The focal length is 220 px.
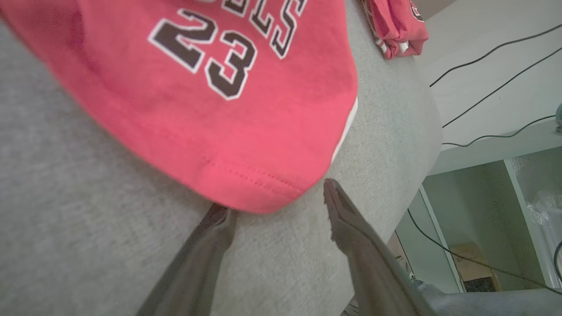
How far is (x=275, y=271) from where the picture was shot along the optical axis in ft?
0.380

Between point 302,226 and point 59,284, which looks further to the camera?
point 302,226

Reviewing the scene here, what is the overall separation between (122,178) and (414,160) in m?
0.333

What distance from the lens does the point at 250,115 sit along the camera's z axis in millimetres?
93

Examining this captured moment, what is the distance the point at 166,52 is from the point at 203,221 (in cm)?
6.0

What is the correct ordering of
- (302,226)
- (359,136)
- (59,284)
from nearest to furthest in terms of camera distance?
(59,284) < (302,226) < (359,136)

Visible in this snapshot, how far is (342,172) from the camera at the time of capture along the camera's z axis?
166 mm

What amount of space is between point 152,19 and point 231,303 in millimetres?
117

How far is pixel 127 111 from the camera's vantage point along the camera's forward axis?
6.8 centimetres

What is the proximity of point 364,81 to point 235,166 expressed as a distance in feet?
0.615

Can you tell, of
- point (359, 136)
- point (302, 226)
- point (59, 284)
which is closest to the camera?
point (59, 284)

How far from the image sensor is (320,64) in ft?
0.381

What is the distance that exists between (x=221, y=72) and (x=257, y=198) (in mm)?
52

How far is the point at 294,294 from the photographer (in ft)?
0.408

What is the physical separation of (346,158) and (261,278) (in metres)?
0.109

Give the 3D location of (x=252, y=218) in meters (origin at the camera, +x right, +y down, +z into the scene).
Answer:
(-0.015, 0.026, 0.109)

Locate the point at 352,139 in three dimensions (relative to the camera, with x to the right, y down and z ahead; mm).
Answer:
(60, -24, 181)

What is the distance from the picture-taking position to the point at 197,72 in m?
0.077

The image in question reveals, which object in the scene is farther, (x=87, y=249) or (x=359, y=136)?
(x=359, y=136)

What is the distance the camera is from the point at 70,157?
0.221 ft

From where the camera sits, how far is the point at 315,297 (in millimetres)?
137

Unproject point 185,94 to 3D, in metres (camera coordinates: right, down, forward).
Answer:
(-0.034, -0.026, 0.076)

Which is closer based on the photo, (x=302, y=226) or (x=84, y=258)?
(x=84, y=258)
